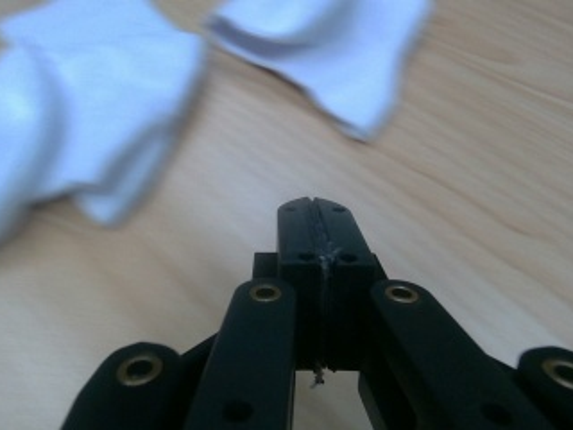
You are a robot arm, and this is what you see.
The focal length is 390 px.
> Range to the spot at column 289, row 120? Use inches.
6.9 inches
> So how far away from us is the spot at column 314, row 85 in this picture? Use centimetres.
18.1 centimetres
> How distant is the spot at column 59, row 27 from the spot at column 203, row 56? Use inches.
2.9 inches
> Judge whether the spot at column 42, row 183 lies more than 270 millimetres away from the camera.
No
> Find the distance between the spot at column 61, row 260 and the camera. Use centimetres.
13.7 centimetres
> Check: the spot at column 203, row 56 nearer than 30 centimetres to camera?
Yes
